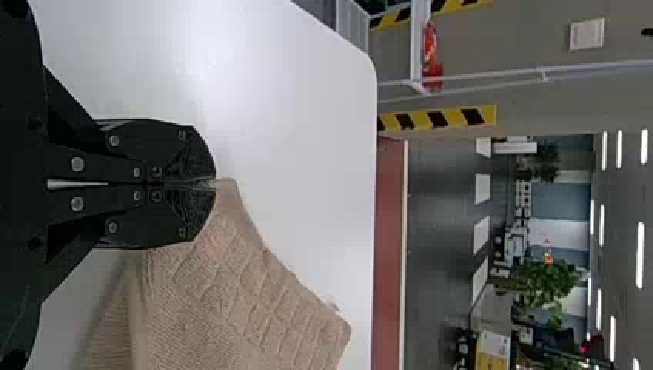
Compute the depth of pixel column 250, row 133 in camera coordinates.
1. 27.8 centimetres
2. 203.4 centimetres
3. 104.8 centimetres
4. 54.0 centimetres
1
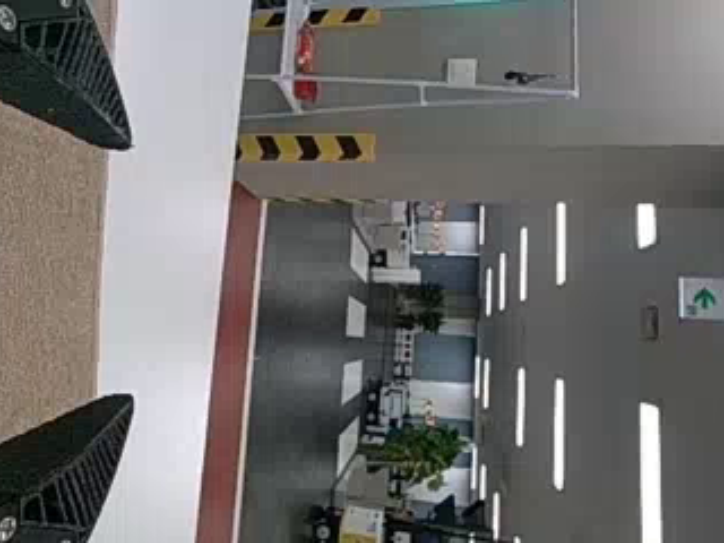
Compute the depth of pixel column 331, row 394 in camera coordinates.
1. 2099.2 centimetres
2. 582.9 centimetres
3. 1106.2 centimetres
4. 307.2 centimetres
2
